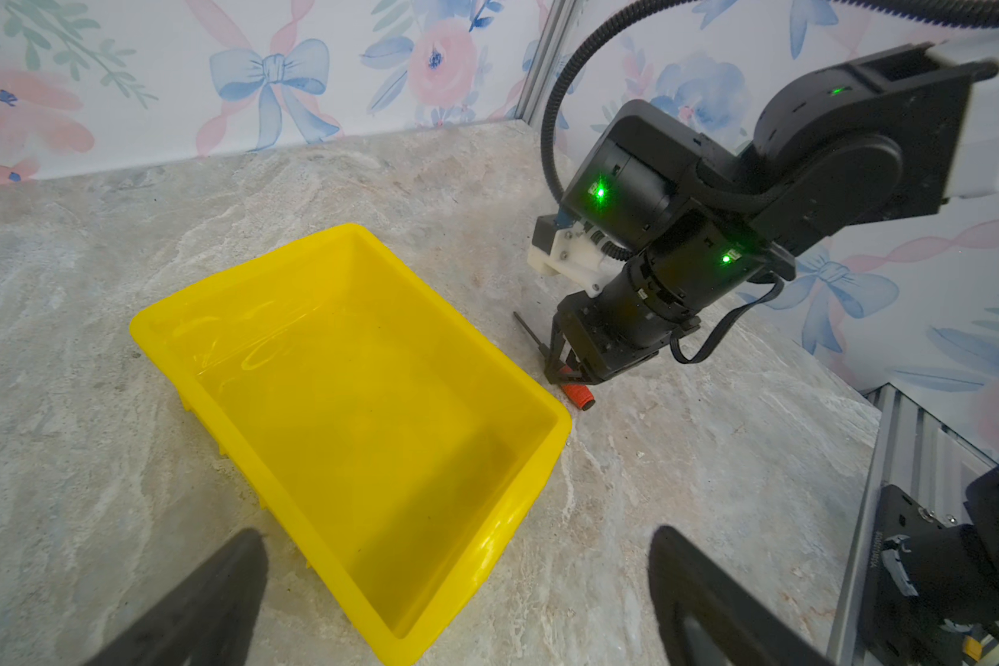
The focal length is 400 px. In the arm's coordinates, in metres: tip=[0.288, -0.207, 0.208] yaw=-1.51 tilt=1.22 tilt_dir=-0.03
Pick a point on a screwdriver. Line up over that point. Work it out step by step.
Screwdriver: at (582, 398)
Going straight down, the gripper lands at: (390, 626)
Gap right in the picture ≈ 0.173 m
Gap up in the picture ≈ 0.175 m
Picture right, in the arm's axes = (cos(yaw), sin(yaw)) = (cos(-1.51), sin(-1.51)) = (0.061, -0.998)
Picture up, in the arm's axes = (-sin(yaw), cos(yaw)) = (0.998, 0.061)
Move = gap right × picture right + gap up × picture up = 0.173 × (0.061, -0.998) + 0.175 × (0.998, 0.061) = (0.185, -0.162) m
Goal = tip + move = (0.288, -0.207) + (0.185, -0.162) = (0.473, -0.369) m
Length of the move = √(0.185² + (-0.162)²) = 0.246 m
Lined up already (within 0.02 m)? 0.246 ≥ 0.02, so no
